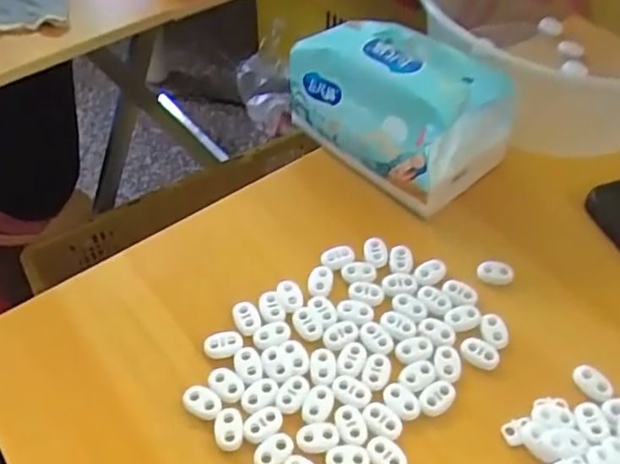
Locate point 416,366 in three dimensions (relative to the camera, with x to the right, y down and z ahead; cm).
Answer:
(6.0, 7.7, 34.6)

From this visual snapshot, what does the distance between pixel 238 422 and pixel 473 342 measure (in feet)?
0.47

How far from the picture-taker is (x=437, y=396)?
335mm

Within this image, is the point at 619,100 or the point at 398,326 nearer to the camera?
the point at 398,326

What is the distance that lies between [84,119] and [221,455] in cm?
110.1

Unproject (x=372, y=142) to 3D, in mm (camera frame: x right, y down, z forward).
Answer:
(44, -63, 423)

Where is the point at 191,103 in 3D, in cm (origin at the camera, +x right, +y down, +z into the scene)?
(-25.1, -27.3, 128.2)

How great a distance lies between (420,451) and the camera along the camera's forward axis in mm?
318

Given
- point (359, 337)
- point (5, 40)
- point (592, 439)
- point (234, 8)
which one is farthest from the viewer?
point (234, 8)

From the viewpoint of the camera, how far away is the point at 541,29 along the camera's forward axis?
1.873 ft

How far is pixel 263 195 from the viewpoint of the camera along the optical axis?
16.94 inches

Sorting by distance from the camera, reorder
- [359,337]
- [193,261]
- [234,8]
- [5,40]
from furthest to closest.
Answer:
1. [234,8]
2. [5,40]
3. [193,261]
4. [359,337]

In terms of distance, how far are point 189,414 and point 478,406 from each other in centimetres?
16.0

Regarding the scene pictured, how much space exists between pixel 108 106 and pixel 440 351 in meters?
1.12

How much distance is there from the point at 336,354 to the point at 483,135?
0.18 m

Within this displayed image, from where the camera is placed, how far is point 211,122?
1270mm

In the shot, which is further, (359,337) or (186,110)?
(186,110)

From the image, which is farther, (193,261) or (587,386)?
(193,261)

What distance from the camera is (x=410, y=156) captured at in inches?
15.73

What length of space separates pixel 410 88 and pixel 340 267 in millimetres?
123

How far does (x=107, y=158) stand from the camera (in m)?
0.93

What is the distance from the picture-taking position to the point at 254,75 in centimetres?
118.9

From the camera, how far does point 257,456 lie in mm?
313
